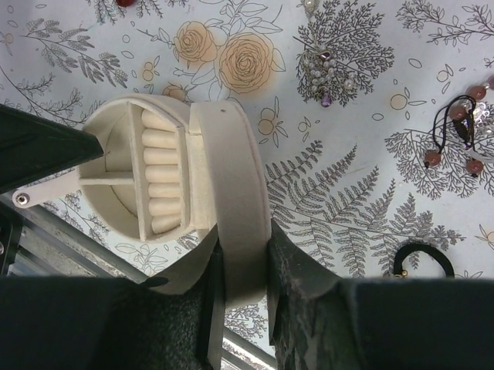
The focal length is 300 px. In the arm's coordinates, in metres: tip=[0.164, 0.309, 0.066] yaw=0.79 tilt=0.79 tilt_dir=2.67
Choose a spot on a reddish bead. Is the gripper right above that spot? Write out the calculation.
Reddish bead: pixel (477, 92)
Spot straight below the gripper: (276, 204)
Error right in the image ~ 0.111 m
Error up in the image ~ 0.068 m
Image right, in the arm's axes = (cos(yaw), sin(yaw)) = (cos(0.79), sin(0.79)) = (0.704, 0.710)
Image up, in the arm's axes = (-sin(yaw), cos(yaw)) = (-0.710, 0.704)
Move = error right * image right + error up * image up = 0.111 * (0.704, 0.710) + 0.068 * (-0.710, 0.704) = (0.030, 0.127) m
New position = tip + move = (0.164, 0.309) + (0.030, 0.127) = (0.194, 0.436) m
Distance to move = sqrt(0.030**2 + 0.127**2) = 0.130 m
Lined up (within 0.02 m)? 0.130 >= 0.02, so no
